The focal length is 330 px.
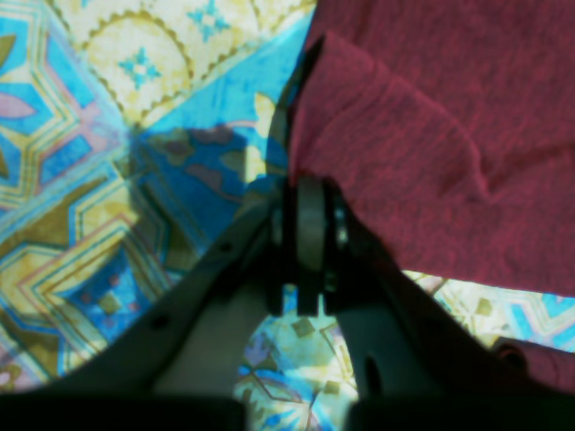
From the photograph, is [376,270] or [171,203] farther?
[171,203]

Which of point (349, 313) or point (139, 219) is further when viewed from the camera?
point (139, 219)

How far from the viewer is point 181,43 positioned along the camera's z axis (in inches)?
4.41

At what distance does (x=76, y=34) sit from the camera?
0.365 feet

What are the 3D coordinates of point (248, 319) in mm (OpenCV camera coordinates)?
(-11, 29, 92)

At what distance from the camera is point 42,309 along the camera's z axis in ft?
0.43

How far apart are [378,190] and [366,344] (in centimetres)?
5.8

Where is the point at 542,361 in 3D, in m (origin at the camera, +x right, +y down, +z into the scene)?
(0.110, 0.063, 0.132)

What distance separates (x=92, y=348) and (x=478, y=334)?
0.16m

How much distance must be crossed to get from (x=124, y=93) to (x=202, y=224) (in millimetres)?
52

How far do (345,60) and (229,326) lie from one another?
0.297 feet

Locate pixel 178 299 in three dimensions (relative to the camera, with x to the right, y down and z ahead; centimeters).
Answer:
(-2.3, 1.8, 7.1)

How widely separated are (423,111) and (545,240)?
77mm

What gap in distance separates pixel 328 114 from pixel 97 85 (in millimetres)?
79

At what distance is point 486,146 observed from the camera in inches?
4.59

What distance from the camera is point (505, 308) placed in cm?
13.5

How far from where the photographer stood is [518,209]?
0.12 metres

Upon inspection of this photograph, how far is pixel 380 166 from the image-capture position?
11.5 centimetres

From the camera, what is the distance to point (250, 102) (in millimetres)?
116

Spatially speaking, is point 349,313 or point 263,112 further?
point 263,112

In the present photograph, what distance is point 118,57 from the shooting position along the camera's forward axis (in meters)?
0.11
